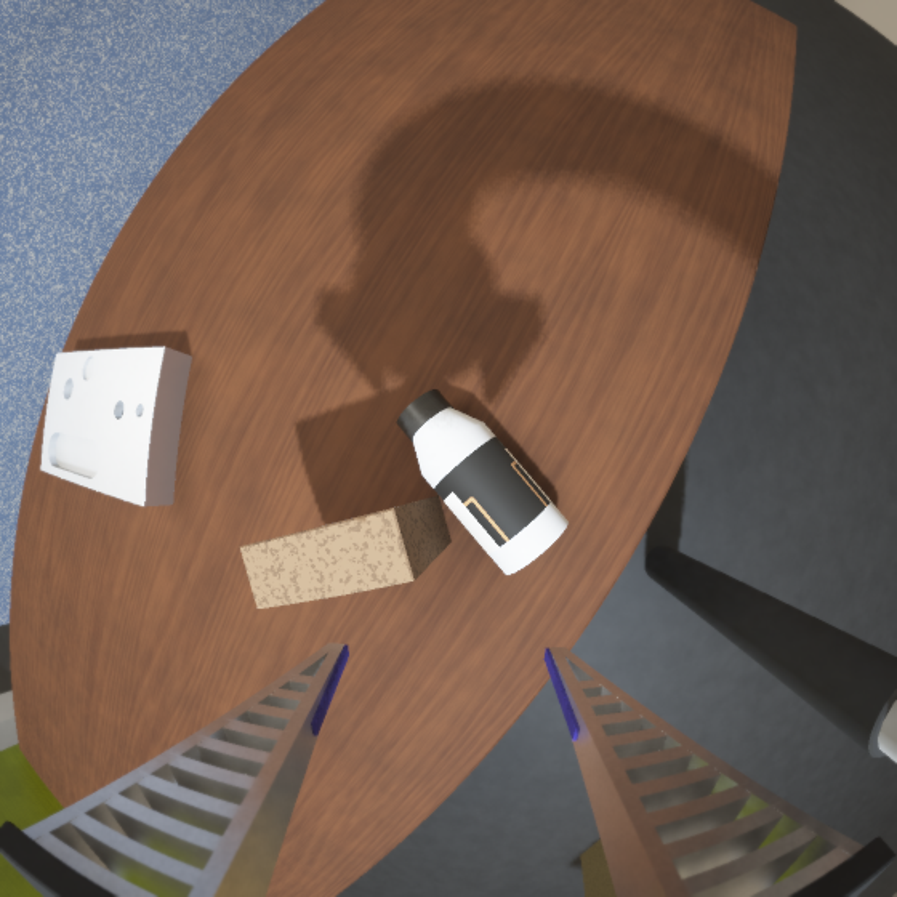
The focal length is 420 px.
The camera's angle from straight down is 10°.
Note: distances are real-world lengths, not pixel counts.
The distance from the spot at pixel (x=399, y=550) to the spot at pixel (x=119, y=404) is 28 cm.
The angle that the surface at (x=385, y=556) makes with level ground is 0°.
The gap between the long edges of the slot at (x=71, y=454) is 3 cm.
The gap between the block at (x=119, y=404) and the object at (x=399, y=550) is 14 cm.
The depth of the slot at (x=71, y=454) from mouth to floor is 1 cm.
